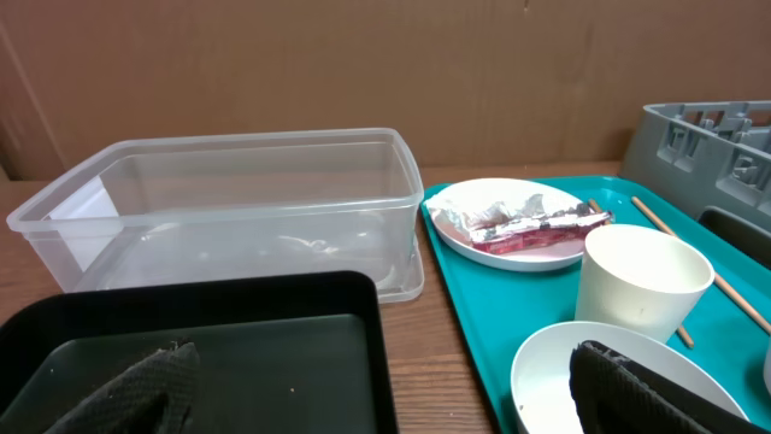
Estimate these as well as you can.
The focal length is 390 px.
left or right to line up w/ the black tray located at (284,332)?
left
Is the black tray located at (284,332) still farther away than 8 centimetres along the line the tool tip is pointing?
yes
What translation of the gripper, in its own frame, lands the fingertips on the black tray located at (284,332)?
8.3 centimetres to the left, 15.2 centimetres down, 17.6 centimetres forward
